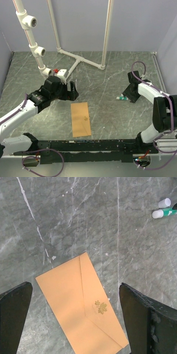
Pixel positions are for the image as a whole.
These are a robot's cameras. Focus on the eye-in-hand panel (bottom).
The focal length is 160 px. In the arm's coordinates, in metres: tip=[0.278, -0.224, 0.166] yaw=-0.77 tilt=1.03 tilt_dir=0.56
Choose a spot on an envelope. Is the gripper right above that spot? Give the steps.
Envelope: pixel (76, 298)
Going straight down, the gripper lands at: (47, 282)
Offset right in the picture ~ 0.058 m
Offset up in the picture ~ -0.030 m
Picture right, in the arm's axes = (cos(yaw), sin(yaw)) = (cos(-0.77), sin(-0.77)) = (0.718, -0.696)
Picture up, in the arm's axes = (-sin(yaw), cos(yaw)) = (0.696, 0.718)
Move = offset right * picture right + offset up * picture up = 0.058 * (0.718, -0.696) + (-0.030) * (0.696, 0.718) = (0.021, -0.062) m
New position = tip + move = (0.278, -0.224) + (0.021, -0.062) = (0.299, -0.286) m
Distance to move = sqrt(0.021**2 + (-0.062)**2) = 0.065 m
Lined up (within 0.02 m)? 0.065 >= 0.02, so no
